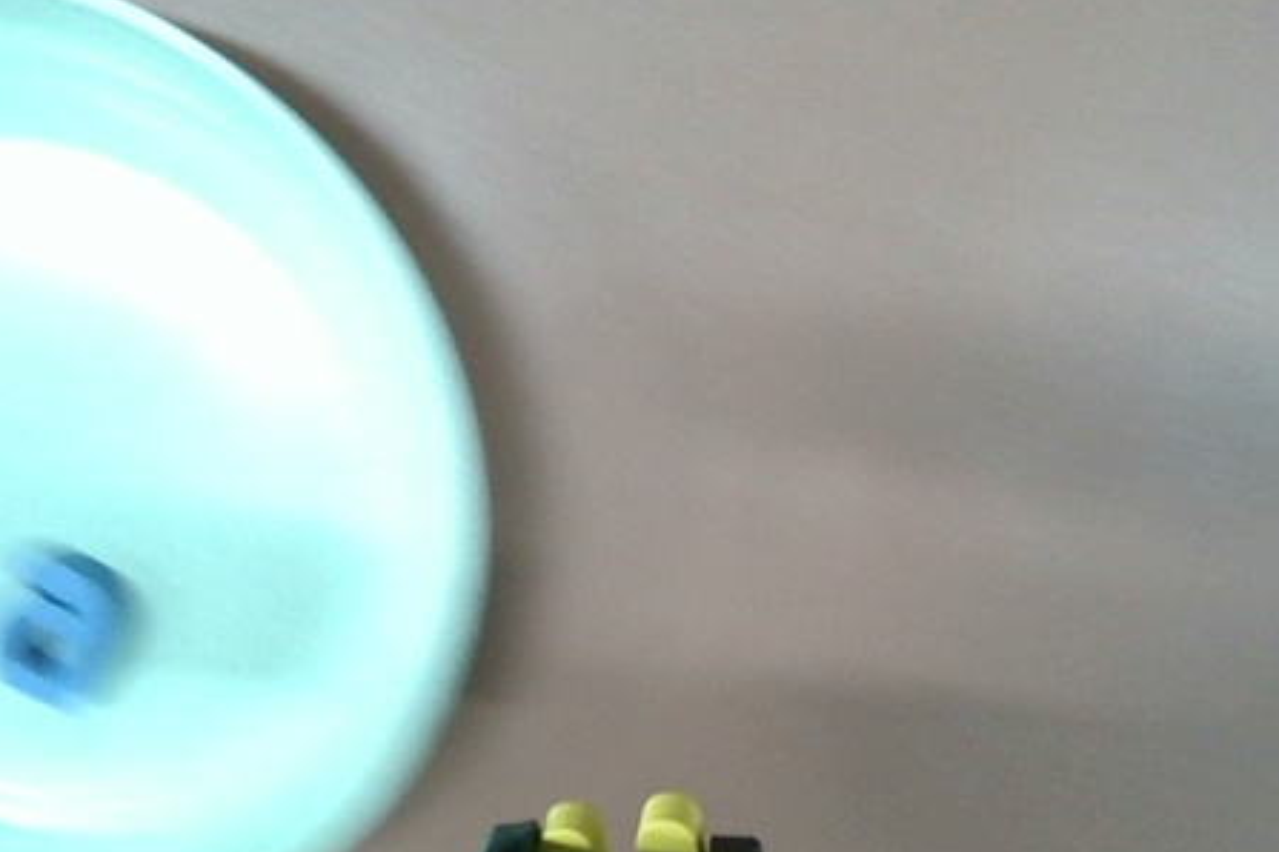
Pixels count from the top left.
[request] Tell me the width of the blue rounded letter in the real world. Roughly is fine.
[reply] ~3 cm
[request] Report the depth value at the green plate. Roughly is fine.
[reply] ~23 cm
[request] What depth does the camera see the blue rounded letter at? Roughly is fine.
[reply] ~24 cm
